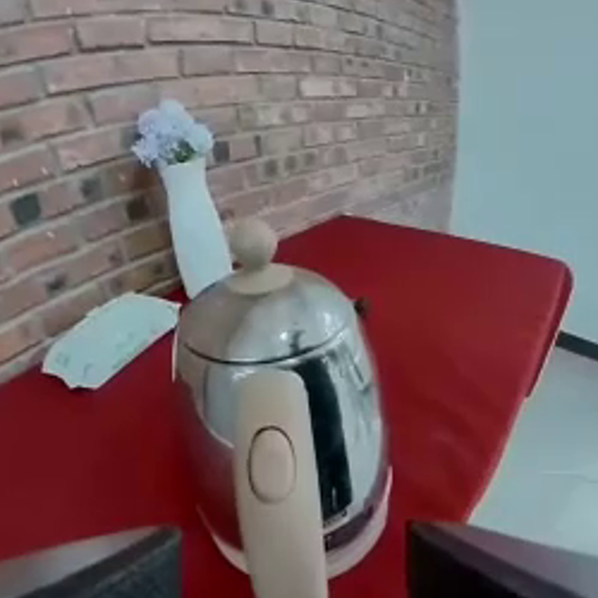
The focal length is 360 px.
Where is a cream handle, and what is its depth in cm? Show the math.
Pixel: (281, 520)
Edges: (235, 505), (316, 495)
Size in the image = sqrt((316 - 235)**2 + (505 - 495)**2) = 82 px
True size ~ 3.2 cm
Distance = focal length * true size / size in the image = 360 * 3.2 / 82 = 14.0 cm
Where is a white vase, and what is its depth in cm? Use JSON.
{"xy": [192, 214], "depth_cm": 56.5}
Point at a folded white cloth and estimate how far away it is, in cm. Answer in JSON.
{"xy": [111, 336], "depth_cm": 48.7}
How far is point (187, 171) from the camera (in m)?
0.52
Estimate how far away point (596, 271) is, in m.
1.30
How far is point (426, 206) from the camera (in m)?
1.42
